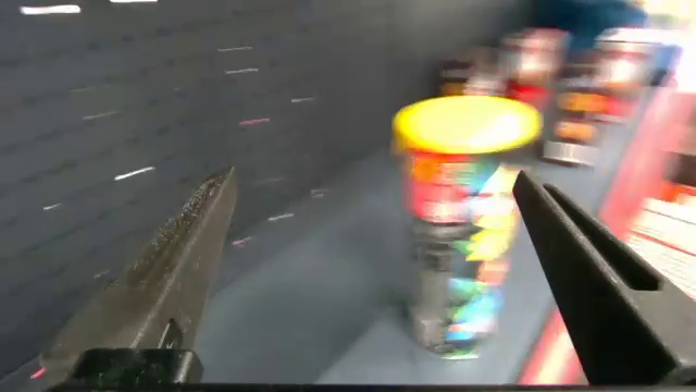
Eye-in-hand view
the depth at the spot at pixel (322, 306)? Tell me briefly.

360 mm from the camera.

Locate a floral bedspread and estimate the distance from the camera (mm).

I can't spot any floral bedspread.

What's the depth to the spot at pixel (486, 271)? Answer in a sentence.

It's about 261 mm away.

